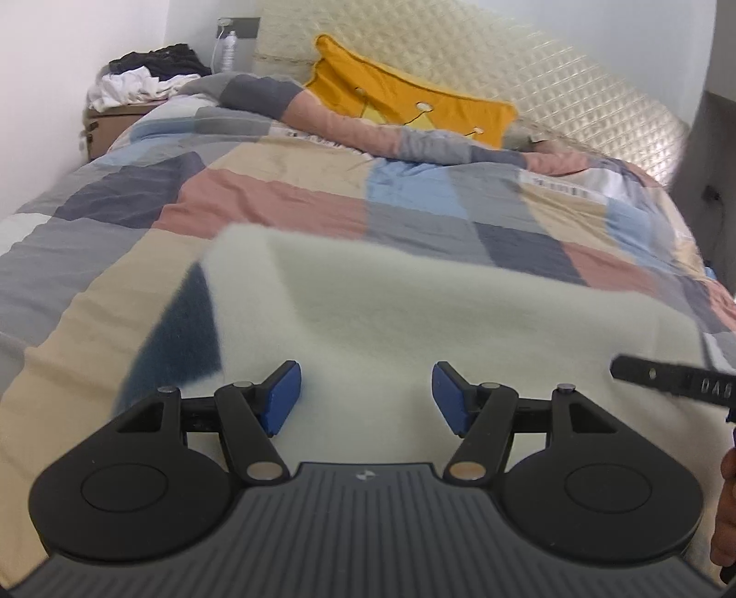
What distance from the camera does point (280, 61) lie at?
951 millimetres

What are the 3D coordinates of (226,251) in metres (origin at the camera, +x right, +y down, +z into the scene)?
(-0.083, -0.022, 0.191)

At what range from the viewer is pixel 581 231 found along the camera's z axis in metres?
0.606

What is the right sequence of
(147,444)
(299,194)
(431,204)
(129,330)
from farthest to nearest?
(431,204) → (299,194) → (129,330) → (147,444)

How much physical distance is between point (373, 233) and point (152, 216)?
0.881 feet

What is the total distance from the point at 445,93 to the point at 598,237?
613mm

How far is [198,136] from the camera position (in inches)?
21.82

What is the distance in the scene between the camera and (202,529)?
0.136ft

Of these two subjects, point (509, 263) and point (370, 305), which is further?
point (509, 263)

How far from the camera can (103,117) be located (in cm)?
72.9

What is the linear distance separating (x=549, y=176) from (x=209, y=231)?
72.3 cm

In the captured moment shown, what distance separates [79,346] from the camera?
0.602ft

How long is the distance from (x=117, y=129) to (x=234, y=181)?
73.6 cm

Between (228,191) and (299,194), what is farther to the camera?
(299,194)

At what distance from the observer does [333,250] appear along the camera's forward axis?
0.217m

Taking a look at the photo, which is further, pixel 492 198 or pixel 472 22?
pixel 472 22

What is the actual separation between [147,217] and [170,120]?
1.291 feet

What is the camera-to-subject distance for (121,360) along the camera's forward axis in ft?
0.625

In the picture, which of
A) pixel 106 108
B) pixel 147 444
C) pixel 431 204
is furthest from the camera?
pixel 106 108

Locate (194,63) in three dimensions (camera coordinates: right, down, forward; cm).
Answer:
(-64.4, -83.5, 96.2)

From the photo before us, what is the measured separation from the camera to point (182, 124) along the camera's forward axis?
57.2cm

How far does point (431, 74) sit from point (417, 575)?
119.2cm

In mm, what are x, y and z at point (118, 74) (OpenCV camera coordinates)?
(-766, -657, 690)
